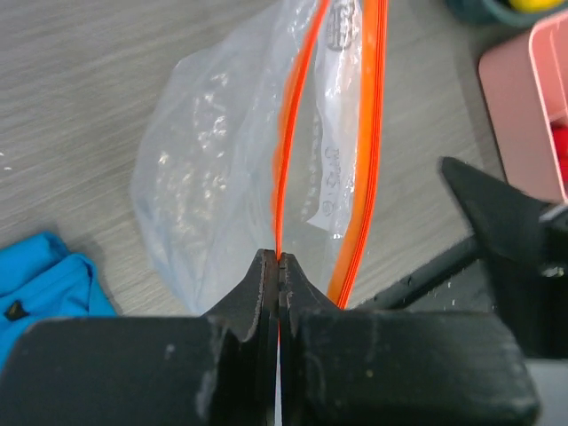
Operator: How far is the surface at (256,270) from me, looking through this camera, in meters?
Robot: 0.117
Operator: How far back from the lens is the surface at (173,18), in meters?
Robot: 0.359
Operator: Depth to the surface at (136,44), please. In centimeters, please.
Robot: 35.0
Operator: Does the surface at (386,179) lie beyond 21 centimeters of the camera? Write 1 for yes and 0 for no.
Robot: 1
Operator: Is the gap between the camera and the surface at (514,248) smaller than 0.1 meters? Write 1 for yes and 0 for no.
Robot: 0
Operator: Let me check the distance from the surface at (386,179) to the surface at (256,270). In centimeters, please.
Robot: 37.1
